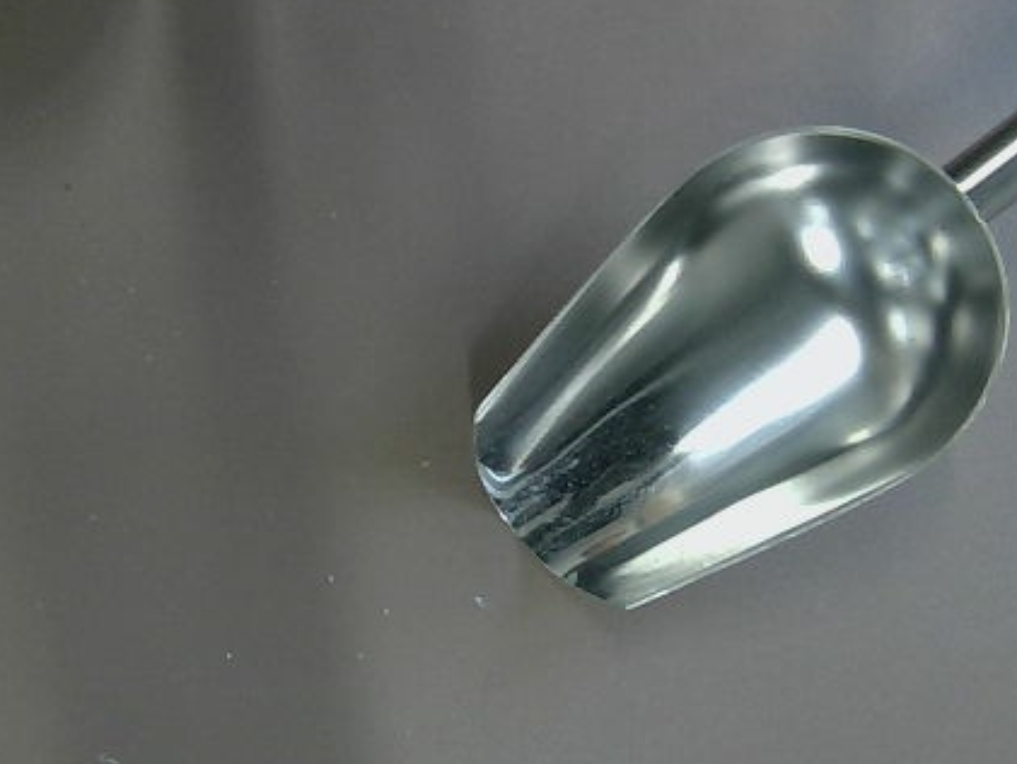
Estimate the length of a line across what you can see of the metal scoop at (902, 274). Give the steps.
Actual span: about 8.3 cm
Edge pixels: (830, 129), (972, 415)
Apparent span = sqrt((972 - 830)^2 + (415 - 129)^2) = 319 px
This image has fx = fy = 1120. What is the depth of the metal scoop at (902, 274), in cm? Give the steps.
Distance = focal length * actual span / apparent span = 1120 * 8.3 / 319 = 29.1 cm
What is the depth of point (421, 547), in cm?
32.9
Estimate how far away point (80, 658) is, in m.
0.328
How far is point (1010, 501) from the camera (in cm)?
33.0
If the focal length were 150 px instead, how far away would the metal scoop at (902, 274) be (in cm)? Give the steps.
Distance = focal length * actual span / apparent span = 150 * 8.3 / 319 = 3.9 cm
